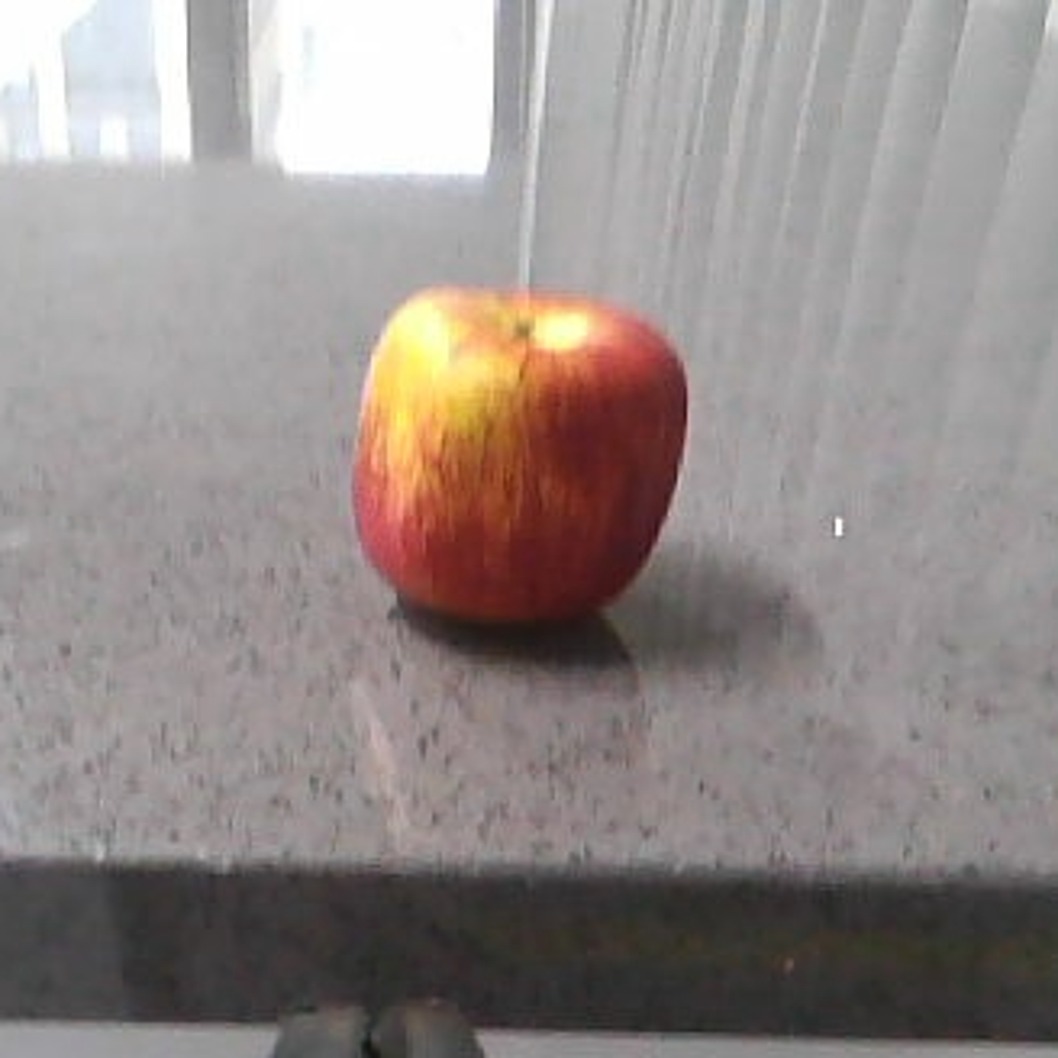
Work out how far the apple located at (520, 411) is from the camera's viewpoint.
Approximately 31.4 centimetres.

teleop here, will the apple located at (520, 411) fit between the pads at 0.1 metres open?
yes

